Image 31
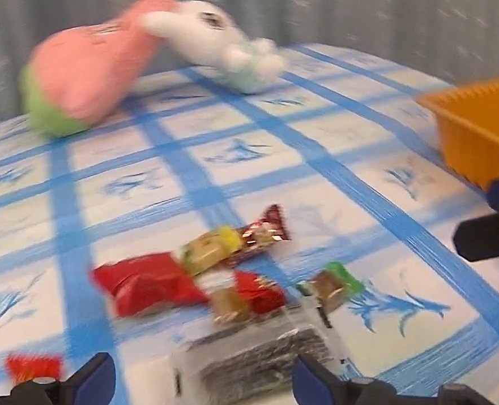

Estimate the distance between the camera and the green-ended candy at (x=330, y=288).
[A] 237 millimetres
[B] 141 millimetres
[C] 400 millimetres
[A] 237 millimetres
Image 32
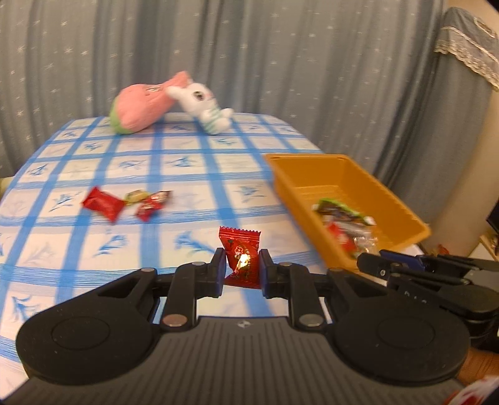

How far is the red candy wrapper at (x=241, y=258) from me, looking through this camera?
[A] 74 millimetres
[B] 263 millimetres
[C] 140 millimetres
[C] 140 millimetres
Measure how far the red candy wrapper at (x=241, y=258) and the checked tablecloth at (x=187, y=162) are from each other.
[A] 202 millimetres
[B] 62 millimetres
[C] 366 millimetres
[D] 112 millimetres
[C] 366 millimetres
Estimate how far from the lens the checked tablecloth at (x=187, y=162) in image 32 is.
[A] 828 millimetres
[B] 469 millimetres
[B] 469 millimetres
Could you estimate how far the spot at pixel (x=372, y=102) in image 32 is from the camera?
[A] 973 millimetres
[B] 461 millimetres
[A] 973 millimetres
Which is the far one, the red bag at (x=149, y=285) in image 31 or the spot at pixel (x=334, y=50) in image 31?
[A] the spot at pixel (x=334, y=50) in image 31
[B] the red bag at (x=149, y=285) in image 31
[A] the spot at pixel (x=334, y=50) in image 31
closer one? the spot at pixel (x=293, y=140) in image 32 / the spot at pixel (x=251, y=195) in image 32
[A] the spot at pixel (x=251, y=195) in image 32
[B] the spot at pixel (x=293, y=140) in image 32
[A] the spot at pixel (x=251, y=195) in image 32
